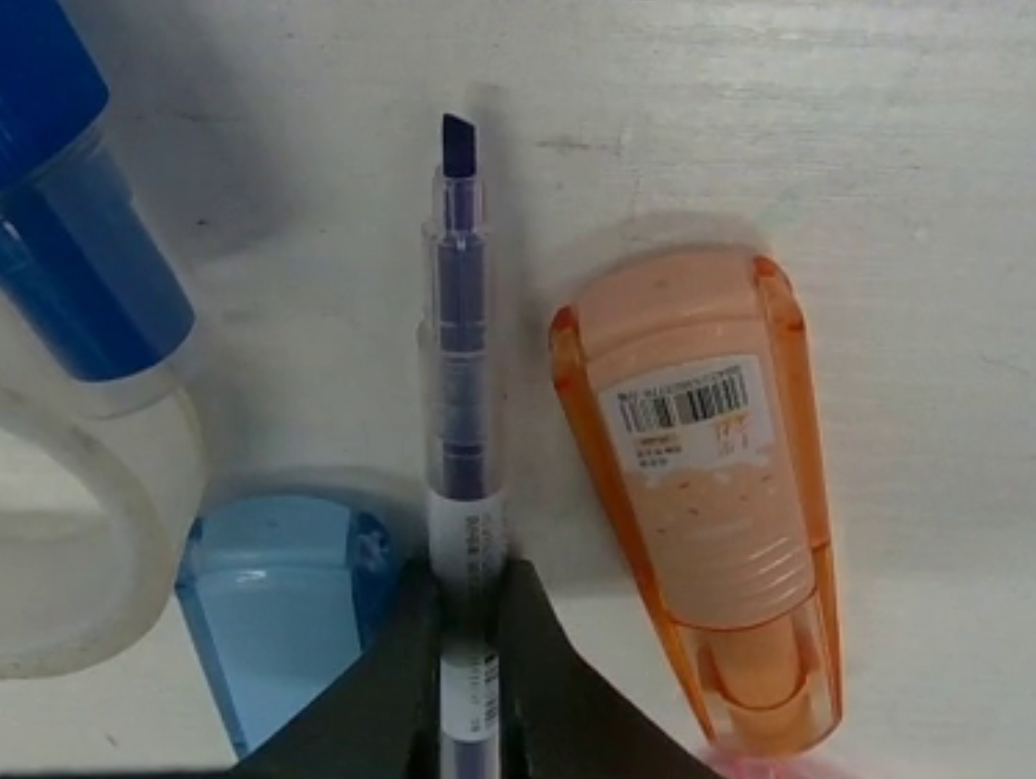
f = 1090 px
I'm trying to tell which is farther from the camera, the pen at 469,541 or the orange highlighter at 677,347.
The pen.
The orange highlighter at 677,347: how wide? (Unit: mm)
Roughly 25 millimetres.
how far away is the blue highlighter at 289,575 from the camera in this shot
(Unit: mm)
Roughly 131 millimetres.
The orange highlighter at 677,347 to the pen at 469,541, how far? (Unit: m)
Roughly 0.038 metres.
